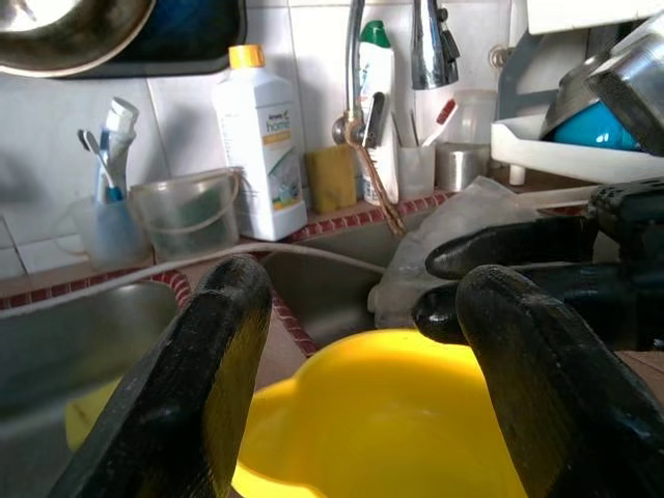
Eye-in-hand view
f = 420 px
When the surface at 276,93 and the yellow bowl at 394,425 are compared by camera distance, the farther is the surface at 276,93.
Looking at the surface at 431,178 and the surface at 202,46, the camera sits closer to the surface at 202,46.
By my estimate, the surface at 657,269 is 0.134 m from the camera.
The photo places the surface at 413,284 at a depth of 0.535 m.
